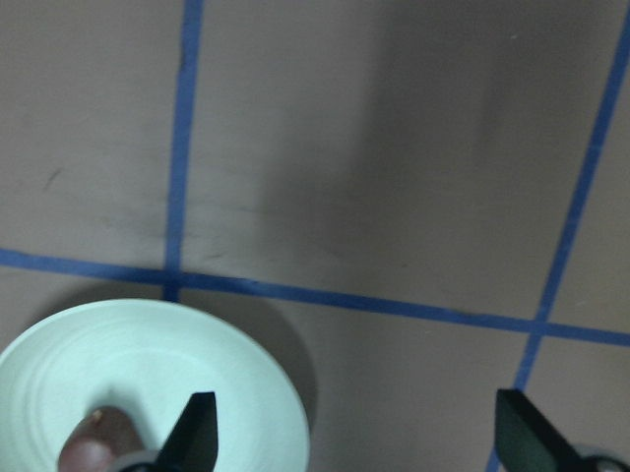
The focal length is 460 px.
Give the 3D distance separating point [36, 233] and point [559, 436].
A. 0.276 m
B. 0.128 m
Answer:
A
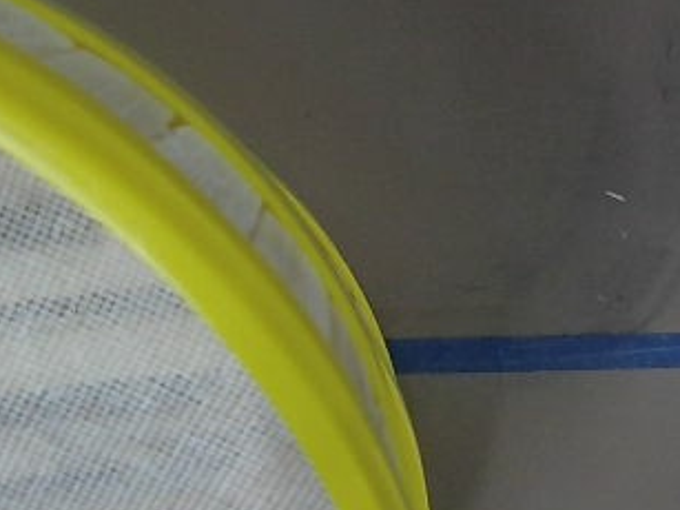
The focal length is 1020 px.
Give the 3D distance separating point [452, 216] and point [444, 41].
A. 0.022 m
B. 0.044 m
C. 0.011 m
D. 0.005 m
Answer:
B
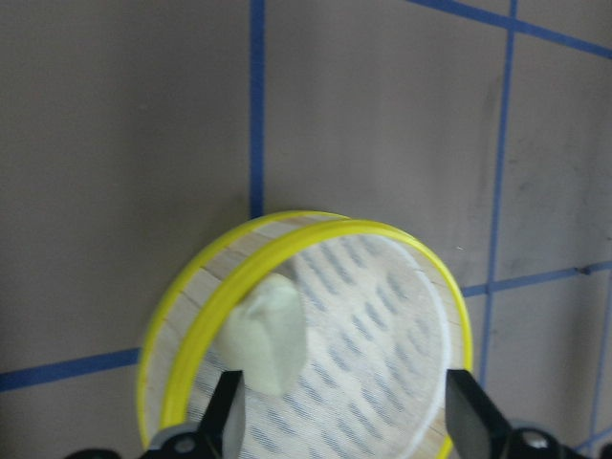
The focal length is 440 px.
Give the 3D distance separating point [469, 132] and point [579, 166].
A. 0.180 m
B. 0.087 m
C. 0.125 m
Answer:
A
